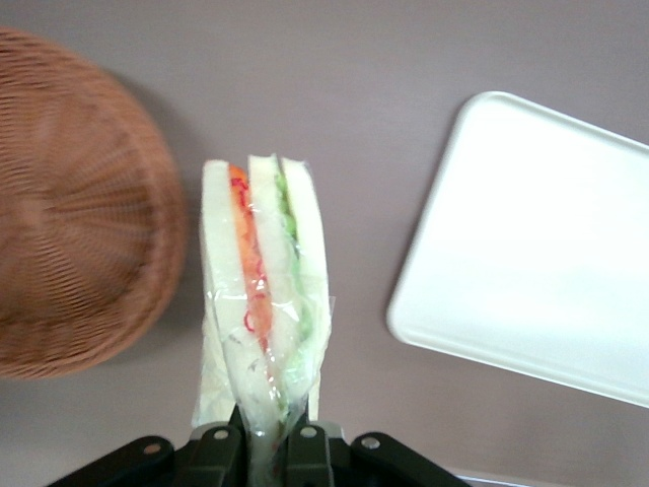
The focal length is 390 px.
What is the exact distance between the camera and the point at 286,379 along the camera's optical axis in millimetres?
123

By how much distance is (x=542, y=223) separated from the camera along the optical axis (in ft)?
1.340

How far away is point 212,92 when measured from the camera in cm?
35.9

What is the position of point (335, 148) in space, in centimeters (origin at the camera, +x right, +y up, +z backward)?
(0.8, 9.6, -37.8)

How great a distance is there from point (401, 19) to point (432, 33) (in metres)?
0.032

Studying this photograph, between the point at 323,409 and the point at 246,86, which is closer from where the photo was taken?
the point at 246,86

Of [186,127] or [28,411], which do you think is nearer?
[186,127]

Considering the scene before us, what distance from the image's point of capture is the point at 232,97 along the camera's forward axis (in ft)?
1.187

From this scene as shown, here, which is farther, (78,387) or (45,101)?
(78,387)

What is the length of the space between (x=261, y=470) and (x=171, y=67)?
351mm

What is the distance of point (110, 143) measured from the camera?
350 mm

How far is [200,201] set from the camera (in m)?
0.377

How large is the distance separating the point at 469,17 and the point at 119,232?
38.1 centimetres

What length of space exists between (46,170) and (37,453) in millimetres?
310

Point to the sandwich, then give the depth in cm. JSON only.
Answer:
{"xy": [265, 303], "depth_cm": 12.7}

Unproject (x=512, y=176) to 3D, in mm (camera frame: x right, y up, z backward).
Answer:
(187, 73, -395)

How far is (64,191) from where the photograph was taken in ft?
1.169

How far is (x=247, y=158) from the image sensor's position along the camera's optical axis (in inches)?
14.74
